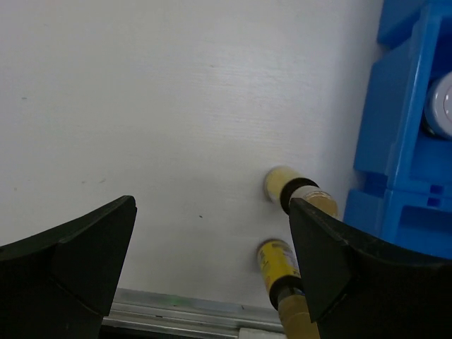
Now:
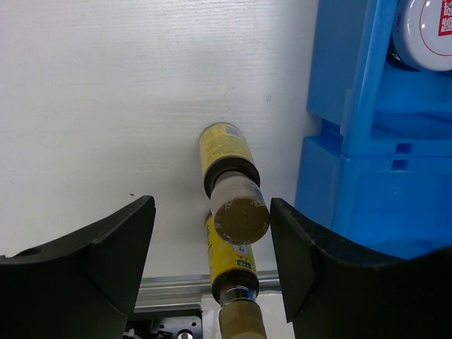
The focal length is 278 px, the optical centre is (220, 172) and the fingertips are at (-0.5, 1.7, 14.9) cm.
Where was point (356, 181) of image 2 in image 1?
[398, 211]
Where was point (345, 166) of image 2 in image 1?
[389, 198]
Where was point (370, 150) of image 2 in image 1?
[410, 187]
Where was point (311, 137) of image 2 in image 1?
[356, 190]
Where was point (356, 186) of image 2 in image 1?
[398, 214]
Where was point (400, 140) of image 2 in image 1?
[433, 183]
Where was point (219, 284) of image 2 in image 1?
[277, 286]
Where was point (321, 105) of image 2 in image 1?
[367, 160]
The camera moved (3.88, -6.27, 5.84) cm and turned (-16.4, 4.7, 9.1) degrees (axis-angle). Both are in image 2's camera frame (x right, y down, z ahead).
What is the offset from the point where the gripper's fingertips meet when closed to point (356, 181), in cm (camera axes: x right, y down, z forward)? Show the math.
Match in image 1: (398, 211)
Lens distortion: small
With the camera's turn undone = (398, 211) rotated by (16.4, -4.7, -9.1) degrees = (367, 105)
Shift in y = 105 - 181 = -76 px
Pixels from centre = 105 - 172 = -67 px
Depth = (focal length · move down - pixels from centre · move ahead) / shift = (278 · (-6.27) - (-67) · 5.84) / (-76) = (-1743.06 - (-391.28)) / (-76) = -1351.78 / (-76) = 17.8 cm
Right of the camera = (x - centre x) · depth / focal length = (356 - 220) · 17.8 / 278 = 8.7 cm
Down from the camera = (y - centre y) · depth / focal length = (181 - 172) · 17.8 / 278 = 0.6 cm
From the fingertips = (right, down, depth) - fingertips = (8.7, 0.6, 17.8) - (-0.5, 1.7, 14.9) = (9.2, -1.1, 2.9) cm
Between the fingers? no
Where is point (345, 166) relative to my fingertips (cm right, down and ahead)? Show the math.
Match in image 1: (389, 198)
Lens distortion: small
With the camera's turn undone = (389, 198) rotated by (16.4, -4.7, -9.1) degrees = (359, 93)
Shift in y = 93 - 166 = -73 px
Pixels from centre = 93 - 172 = -79 px
Depth = (focal length · move down - pixels from centre · move ahead) / shift = (278 · (-6.27) - (-79) · 5.84) / (-73) = (-1743.06 - (-461.36)) / (-73) = -1281.7 / (-73) = 17.6 cm
Right of the camera = (x - centre x) · depth / focal length = (345 - 220) · 17.6 / 278 = 7.9 cm
Down from the camera = (y - centre y) · depth / focal length = (166 - 172) · 17.6 / 278 = -0.4 cm
From the fingertips = (right, down, depth) - fingertips = (7.9, -0.4, 17.6) - (-0.5, 1.7, 14.9) = (8.4, -2.1, 2.7) cm
Between the fingers? no
